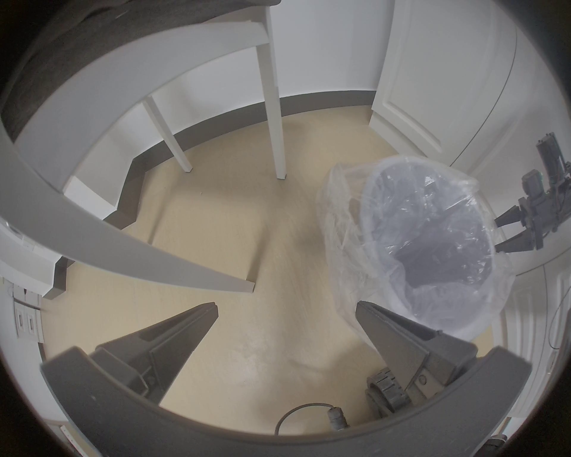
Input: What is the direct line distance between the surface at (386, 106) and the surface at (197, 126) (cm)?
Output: ~76.3 cm
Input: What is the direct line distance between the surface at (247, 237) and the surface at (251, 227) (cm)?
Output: ~3.1 cm
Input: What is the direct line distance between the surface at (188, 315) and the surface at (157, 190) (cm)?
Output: ~64.9 cm
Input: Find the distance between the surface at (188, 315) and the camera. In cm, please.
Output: ~6.8 cm
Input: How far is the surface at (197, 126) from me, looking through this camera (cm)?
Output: ~51.2 cm
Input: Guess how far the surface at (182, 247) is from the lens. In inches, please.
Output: ~15.3 in
